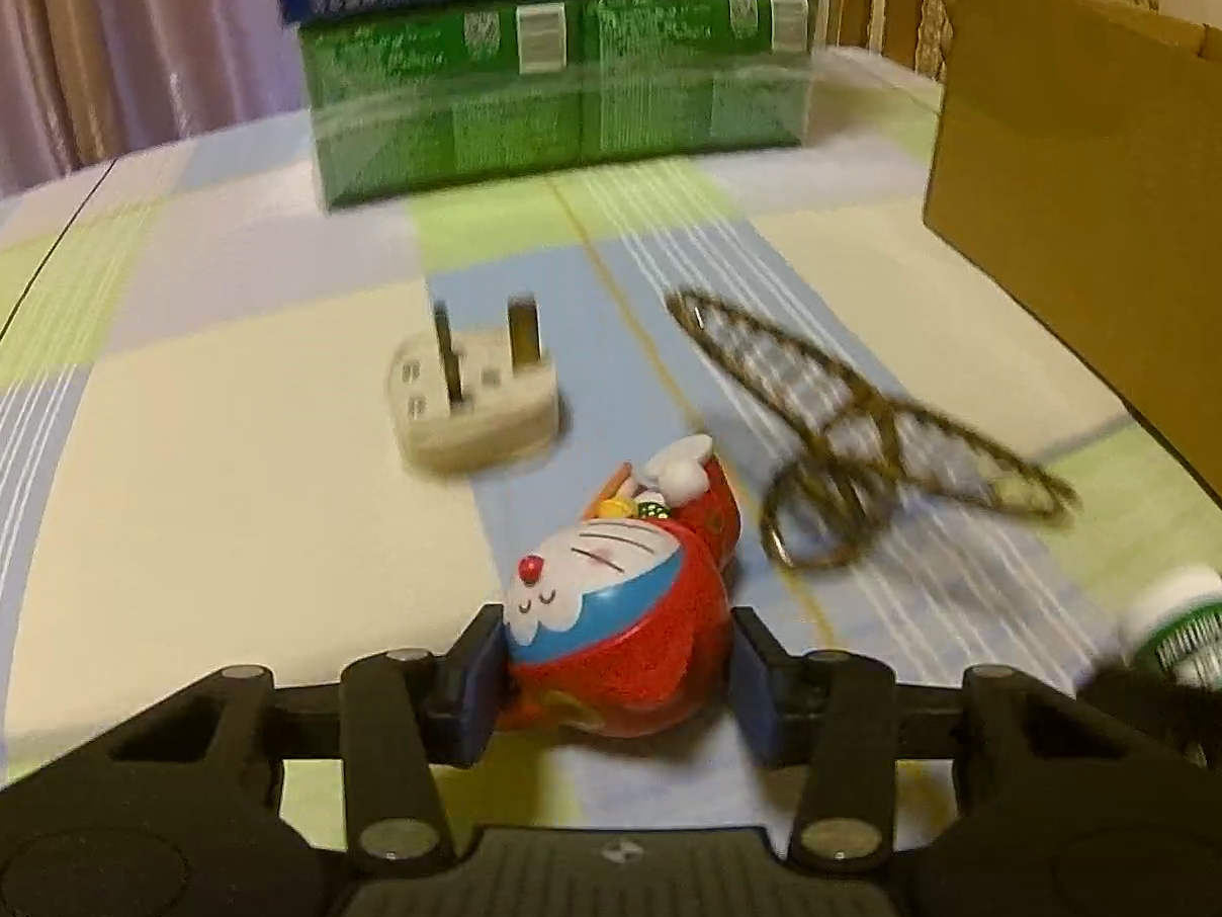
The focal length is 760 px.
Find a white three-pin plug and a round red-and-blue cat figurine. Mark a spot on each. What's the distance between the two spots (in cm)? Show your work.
White three-pin plug: at (477, 403), depth ≈ 20.6 cm
Round red-and-blue cat figurine: at (614, 637), depth ≈ 12.7 cm
Gap in the image plane ≈ 5.8 cm
Depth gap = 20.6 - 12.7 = 7.9 cm
Distance = sqrt(gap in the image plane^2 + depth gap^2) = sqrt(5.8^2 + 7.9^2) = 9.8 cm
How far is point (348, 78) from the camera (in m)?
0.30
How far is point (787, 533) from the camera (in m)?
0.20
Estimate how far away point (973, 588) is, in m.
0.18
